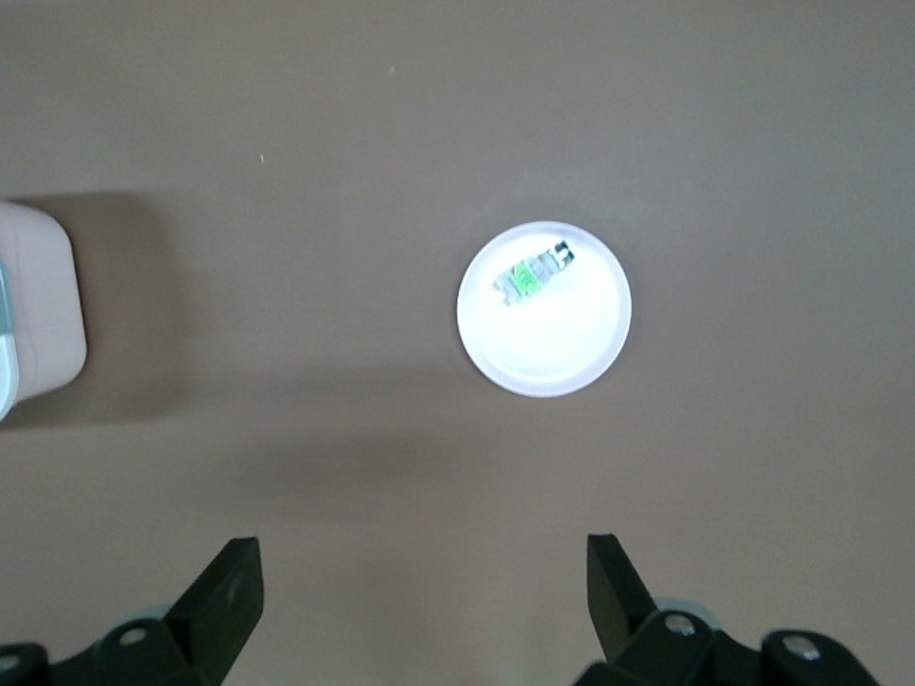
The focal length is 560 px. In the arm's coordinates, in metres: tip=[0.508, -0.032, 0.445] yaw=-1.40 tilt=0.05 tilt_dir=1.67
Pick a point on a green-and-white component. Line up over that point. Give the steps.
Green-and-white component: at (532, 275)
Going straight down, the gripper lands at: (466, 353)
Offset right in the image: about 0.069 m
Offset up in the image: about 0.084 m
Image right, in the arm's axes = (cos(yaw), sin(yaw)) = (cos(-1.40), sin(-1.40)) = (0.170, -0.985)
Image up, in the arm's axes = (-sin(yaw), cos(yaw)) = (0.985, 0.170)
Move = offset right * image right + offset up * image up = 0.069 * (0.170, -0.985) + 0.084 * (0.985, 0.170) = (0.094, -0.054) m
Goal = tip + move = (0.508, -0.032) + (0.094, -0.054) = (0.602, -0.086) m
Length of the move = sqrt(0.094^2 + (-0.054)^2) = 0.108 m
Lined up already (within 0.02 m)? 0.108 >= 0.02, so no
